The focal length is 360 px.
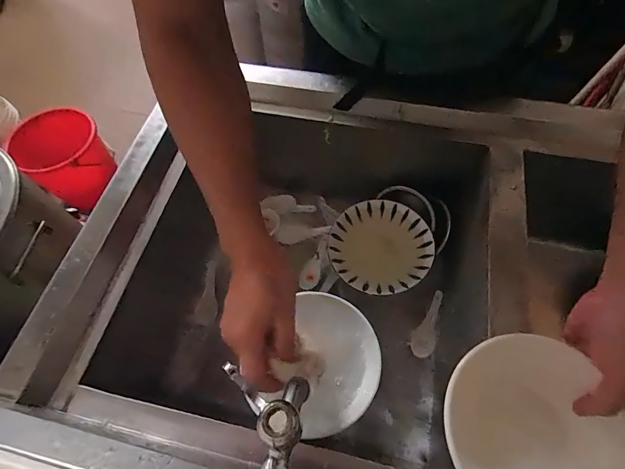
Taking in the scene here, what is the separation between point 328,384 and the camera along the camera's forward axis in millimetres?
473

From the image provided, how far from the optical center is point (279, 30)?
1.43m

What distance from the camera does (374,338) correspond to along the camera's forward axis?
49.0 cm

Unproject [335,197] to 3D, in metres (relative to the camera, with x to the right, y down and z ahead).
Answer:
(0.051, -0.081, 0.779)

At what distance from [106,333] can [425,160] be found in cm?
63.0

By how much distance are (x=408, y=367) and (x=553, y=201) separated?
36.7cm

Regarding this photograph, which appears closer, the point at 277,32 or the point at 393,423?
the point at 393,423

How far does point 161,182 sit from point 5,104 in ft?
4.22

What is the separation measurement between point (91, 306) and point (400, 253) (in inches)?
20.03

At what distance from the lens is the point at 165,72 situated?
1.159 ft

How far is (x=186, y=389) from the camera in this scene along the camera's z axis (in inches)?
23.43

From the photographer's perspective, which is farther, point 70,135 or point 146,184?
point 70,135

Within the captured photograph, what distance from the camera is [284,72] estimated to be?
570 mm

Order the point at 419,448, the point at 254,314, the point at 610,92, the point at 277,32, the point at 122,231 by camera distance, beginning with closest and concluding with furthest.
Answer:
the point at 254,314 → the point at 122,231 → the point at 419,448 → the point at 610,92 → the point at 277,32

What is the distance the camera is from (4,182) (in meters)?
0.56

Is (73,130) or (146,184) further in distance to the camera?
(73,130)

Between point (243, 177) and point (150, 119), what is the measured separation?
0.26 metres

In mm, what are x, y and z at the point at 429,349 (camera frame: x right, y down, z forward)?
(201, 198, 612)

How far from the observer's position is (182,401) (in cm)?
58.5

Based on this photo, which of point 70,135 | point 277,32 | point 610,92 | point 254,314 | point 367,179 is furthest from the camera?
point 277,32

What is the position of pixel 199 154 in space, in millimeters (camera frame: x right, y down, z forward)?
(-118, -84, 371)

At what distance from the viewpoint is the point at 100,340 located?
425 millimetres

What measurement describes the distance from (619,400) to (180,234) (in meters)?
0.55
